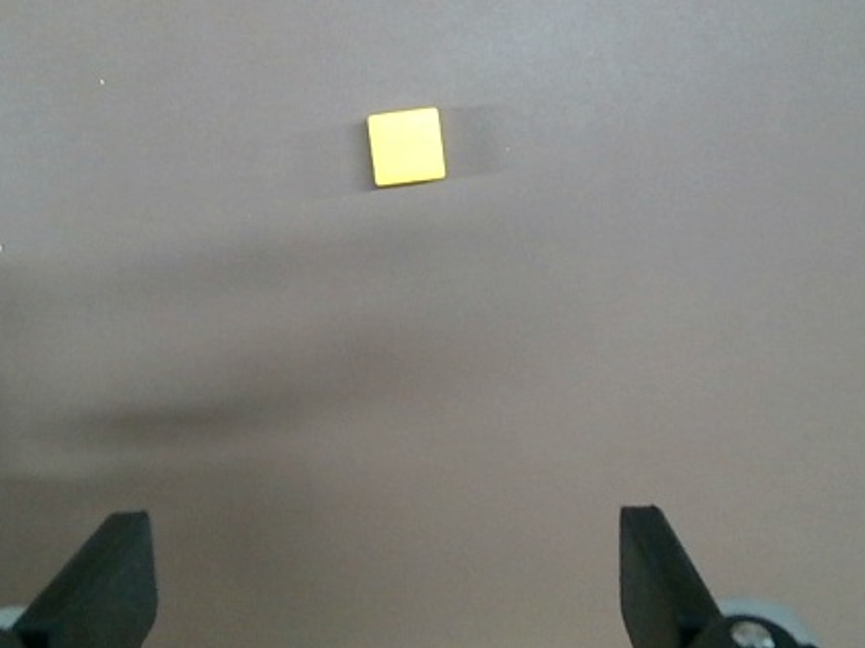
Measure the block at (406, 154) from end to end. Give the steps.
True size ≈ 5.3 cm
Edge pixels: (401, 112), (411, 185)
Size in pixels = √((411 - 401)² + (185 - 112)²) = 74 px
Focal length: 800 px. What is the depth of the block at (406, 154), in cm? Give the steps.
Distance = focal length × true size / size in pixels = 800 × 5.3 / 74 = 57.3 cm
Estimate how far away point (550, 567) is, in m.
0.660
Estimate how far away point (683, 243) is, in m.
0.620
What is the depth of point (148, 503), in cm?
65.2
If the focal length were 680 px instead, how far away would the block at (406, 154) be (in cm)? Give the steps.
Distance = focal length × true size / size in pixels = 680 × 5.3 / 74 = 48.7 cm
